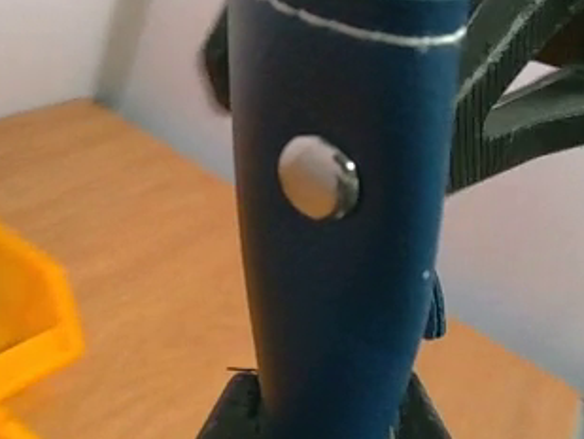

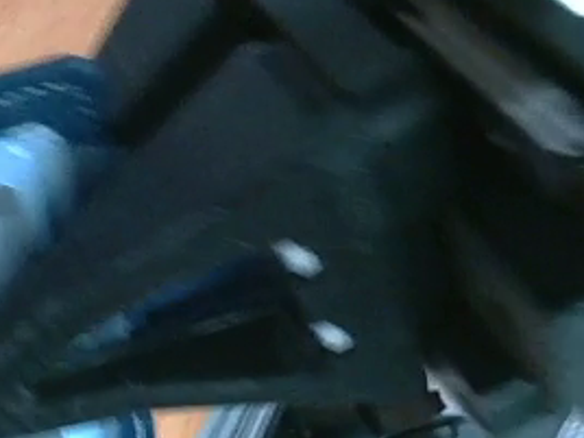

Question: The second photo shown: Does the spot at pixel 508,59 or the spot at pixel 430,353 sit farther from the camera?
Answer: The spot at pixel 430,353.

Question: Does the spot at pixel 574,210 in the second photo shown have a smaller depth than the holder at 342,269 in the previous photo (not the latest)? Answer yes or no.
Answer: No.

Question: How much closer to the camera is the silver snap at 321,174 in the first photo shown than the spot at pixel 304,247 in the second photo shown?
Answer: 0.060 m.

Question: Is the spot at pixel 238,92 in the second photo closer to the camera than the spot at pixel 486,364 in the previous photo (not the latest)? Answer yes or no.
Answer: Yes.

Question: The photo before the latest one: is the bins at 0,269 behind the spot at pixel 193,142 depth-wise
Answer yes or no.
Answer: No.

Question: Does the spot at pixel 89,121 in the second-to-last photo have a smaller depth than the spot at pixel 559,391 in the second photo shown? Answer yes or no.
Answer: No.

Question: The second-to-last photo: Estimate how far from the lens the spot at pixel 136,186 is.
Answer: 0.835 m.

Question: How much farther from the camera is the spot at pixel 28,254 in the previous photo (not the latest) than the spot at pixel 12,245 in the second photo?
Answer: 0.438 m.

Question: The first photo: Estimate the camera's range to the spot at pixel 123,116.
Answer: 1.001 m.

